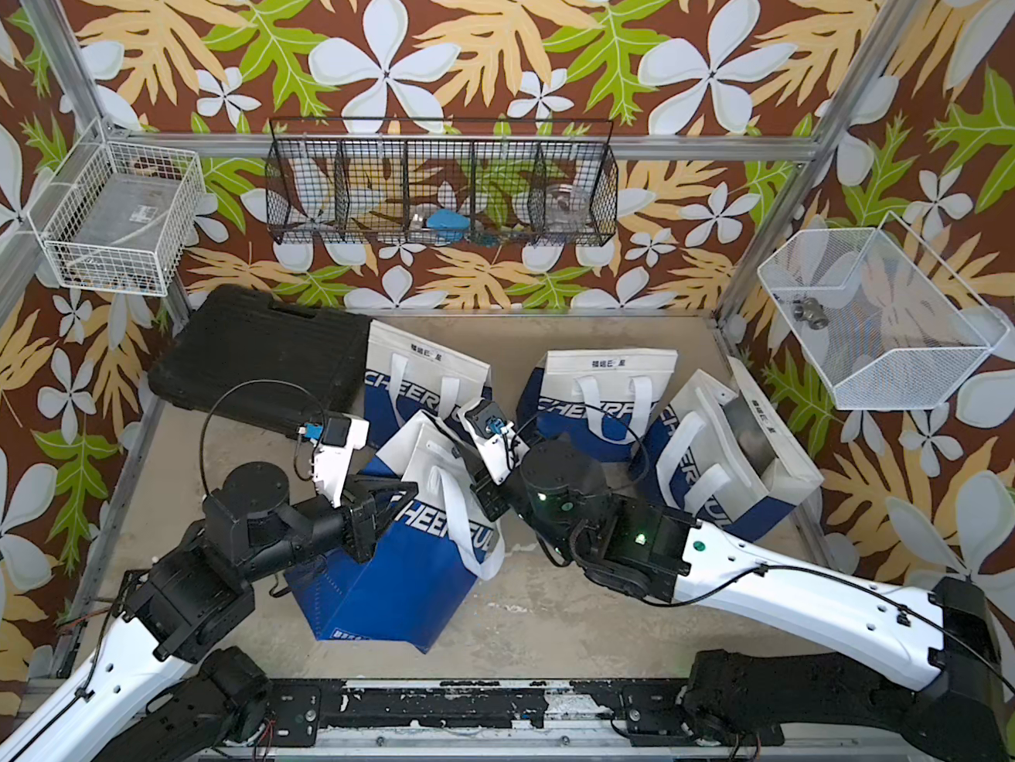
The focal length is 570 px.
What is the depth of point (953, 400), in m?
0.72
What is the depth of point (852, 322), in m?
0.85
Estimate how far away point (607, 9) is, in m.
0.81
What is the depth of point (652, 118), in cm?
93.2
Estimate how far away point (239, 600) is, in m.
0.50
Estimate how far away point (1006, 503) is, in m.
0.65
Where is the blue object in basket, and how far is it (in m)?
(448, 223), 0.964 m
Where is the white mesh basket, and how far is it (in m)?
(881, 326), 0.835 m
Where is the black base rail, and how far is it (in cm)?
(418, 712), 76.4 cm
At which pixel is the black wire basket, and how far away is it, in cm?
(410, 181), 99.2 cm
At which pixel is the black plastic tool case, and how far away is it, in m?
(245, 358), 1.052 m
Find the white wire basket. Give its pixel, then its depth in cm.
(112, 213), 87.1 cm
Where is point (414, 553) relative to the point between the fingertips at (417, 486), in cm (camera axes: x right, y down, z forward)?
-0.4, 8.2, 1.8
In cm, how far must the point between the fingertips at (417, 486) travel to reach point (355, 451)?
9.9
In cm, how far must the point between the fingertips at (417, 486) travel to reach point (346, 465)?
10.4
